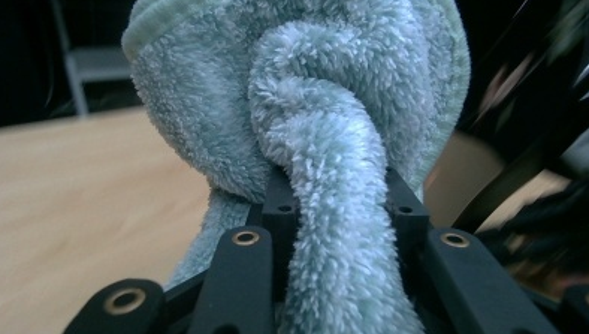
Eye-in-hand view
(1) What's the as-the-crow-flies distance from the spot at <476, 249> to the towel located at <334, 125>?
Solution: approx. 4.1 centimeters
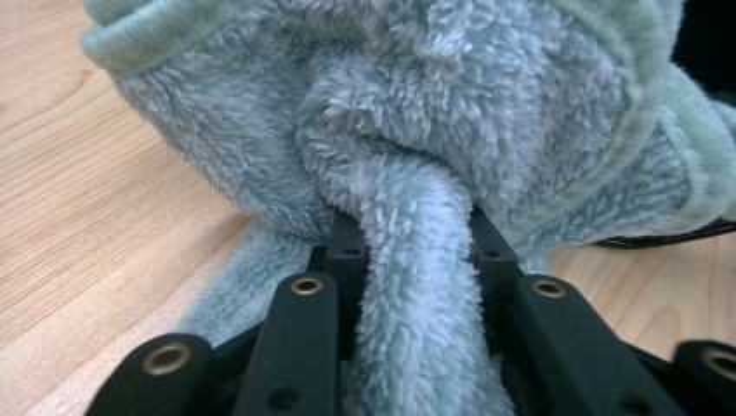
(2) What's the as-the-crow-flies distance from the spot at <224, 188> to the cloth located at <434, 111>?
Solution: approx. 5.2 centimeters
